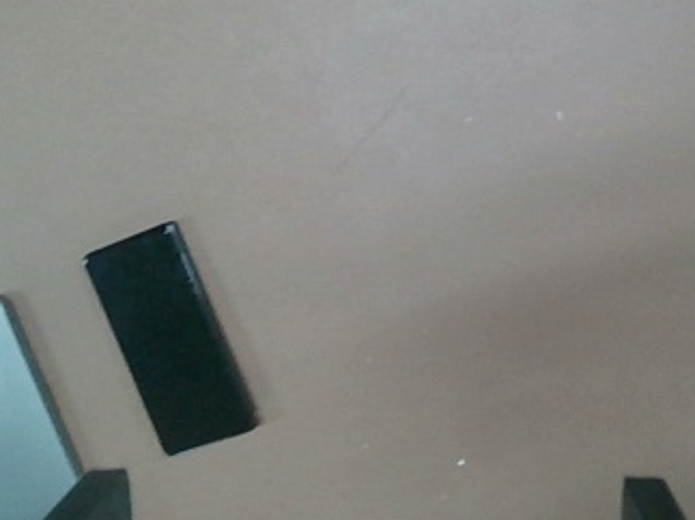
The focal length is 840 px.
Tell me the distance between the camera and pixel (543, 26).
=> 515 mm
In this picture, how far from the camera is pixel (672, 130)?
=> 514 mm
How do pixel (72, 276) and pixel (455, 71) compare, which is closer to the camera?
=> Pixel (455, 71)
Estimate the camera's range to pixel (532, 475).
=> 581 mm
